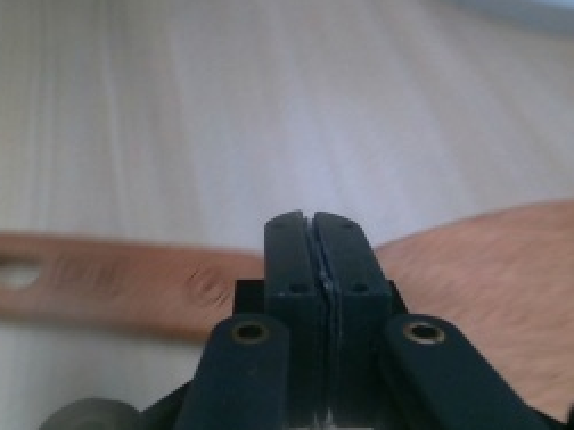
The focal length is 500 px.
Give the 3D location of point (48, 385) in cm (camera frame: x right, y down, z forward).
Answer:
(-6.2, 4.4, 12.5)

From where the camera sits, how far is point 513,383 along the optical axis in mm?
98

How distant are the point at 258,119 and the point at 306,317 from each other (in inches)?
4.21

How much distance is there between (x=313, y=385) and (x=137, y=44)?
0.162 m

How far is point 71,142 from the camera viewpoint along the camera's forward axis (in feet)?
0.551

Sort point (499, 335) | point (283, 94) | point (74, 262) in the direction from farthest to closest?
point (283, 94) > point (74, 262) > point (499, 335)

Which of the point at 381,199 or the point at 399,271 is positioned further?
the point at 381,199

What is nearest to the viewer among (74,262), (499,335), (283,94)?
(499,335)

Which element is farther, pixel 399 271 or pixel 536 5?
pixel 536 5

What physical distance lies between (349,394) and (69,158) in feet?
0.423

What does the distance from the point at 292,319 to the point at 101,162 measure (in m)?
0.111

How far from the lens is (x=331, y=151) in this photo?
6.42 inches

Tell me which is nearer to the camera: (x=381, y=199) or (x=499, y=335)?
(x=499, y=335)

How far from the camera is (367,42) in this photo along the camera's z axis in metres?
0.191

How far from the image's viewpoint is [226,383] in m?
0.060

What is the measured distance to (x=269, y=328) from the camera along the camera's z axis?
0.071m

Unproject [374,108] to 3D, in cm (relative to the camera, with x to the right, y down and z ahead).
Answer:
(3.0, -3.7, 17.3)

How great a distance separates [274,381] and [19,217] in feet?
0.412

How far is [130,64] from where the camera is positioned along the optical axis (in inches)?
7.41

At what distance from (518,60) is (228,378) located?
6.73 inches

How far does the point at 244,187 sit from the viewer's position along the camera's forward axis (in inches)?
6.15

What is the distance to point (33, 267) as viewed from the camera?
0.467ft

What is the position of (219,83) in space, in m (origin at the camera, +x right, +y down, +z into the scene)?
(-0.025, -0.048, 0.181)
